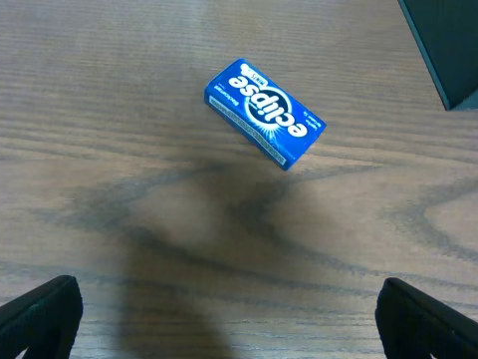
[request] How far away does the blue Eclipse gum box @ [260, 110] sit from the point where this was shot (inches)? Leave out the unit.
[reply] 8.2
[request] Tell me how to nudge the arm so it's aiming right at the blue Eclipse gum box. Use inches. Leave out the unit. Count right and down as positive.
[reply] 0.9, -0.8
